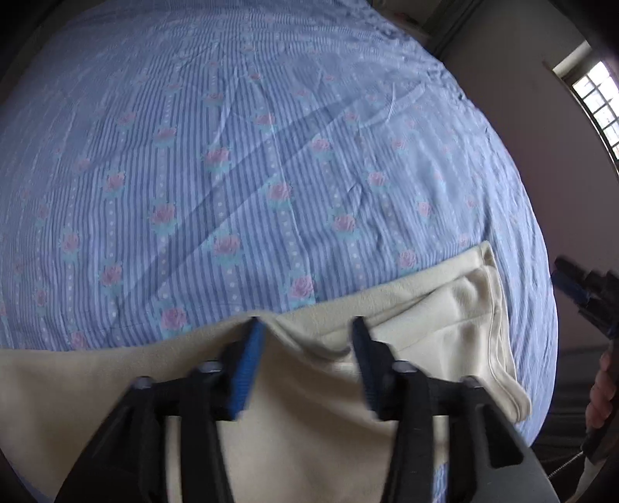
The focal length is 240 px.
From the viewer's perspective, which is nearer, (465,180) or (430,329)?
(430,329)

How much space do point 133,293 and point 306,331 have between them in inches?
5.45

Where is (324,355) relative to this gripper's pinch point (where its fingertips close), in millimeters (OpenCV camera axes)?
(13, 34, 32)

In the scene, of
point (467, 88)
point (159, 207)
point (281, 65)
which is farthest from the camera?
point (467, 88)

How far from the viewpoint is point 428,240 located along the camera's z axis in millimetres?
219

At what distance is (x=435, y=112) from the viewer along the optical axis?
31.6 centimetres

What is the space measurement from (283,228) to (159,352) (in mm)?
137

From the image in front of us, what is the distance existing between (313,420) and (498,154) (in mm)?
573

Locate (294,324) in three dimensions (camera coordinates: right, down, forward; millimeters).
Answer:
(-9, 46, 167)

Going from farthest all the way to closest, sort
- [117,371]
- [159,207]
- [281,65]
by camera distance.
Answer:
[281,65], [159,207], [117,371]

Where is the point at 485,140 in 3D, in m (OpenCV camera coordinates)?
(0.380, -0.257, 0.349)

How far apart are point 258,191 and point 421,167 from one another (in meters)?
0.20

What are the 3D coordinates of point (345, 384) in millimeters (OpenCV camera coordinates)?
(29, 92, 160)

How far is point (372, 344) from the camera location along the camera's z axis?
9.4 centimetres

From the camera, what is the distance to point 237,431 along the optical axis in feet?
0.44

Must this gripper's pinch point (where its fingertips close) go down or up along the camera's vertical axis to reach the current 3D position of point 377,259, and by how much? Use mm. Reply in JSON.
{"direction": "up", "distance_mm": 37}

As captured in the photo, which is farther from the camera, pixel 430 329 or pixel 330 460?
pixel 430 329

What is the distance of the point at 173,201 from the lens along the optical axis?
0.17 meters

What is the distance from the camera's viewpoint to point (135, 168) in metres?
0.17

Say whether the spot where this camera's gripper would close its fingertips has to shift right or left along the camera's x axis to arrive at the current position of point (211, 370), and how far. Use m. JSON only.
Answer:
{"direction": "left", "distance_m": 0.035}

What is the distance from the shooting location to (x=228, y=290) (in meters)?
0.17

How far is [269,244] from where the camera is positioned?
0.602 feet

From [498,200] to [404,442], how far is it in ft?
1.32

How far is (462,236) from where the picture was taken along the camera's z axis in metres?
0.23

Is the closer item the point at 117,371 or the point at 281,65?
the point at 117,371

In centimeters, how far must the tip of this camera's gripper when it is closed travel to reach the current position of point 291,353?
4.4

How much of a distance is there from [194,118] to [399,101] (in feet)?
0.97
